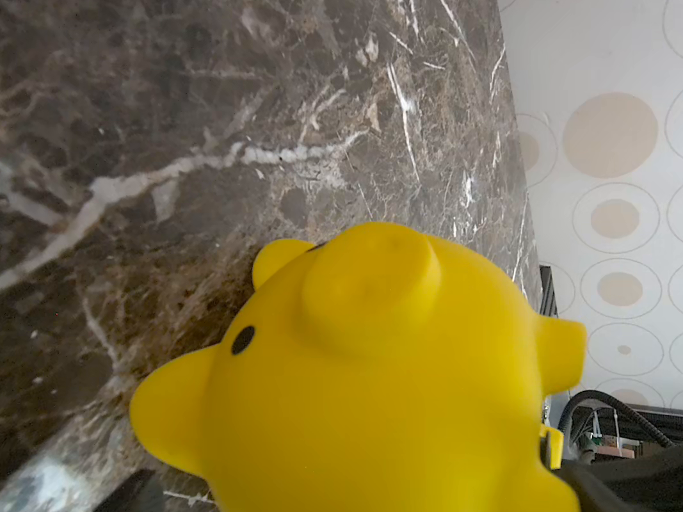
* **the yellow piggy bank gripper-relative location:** left 1 mm; up 23 mm; back 2 mm
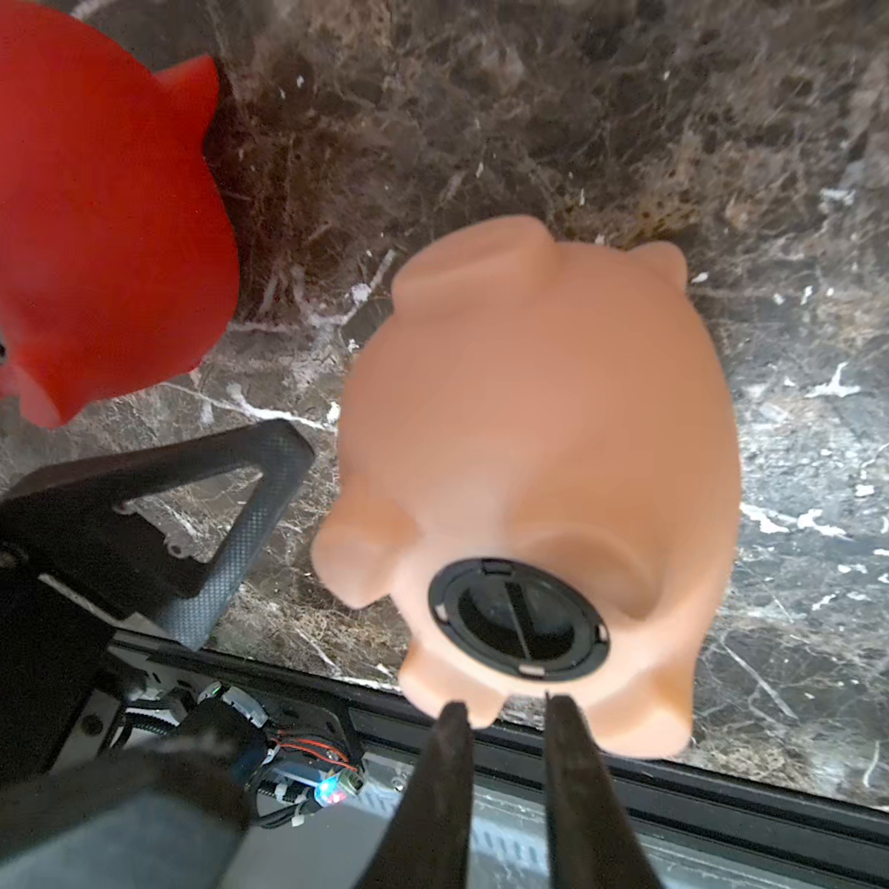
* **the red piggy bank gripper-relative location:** left 130 mm; up 86 mm; forward 78 mm
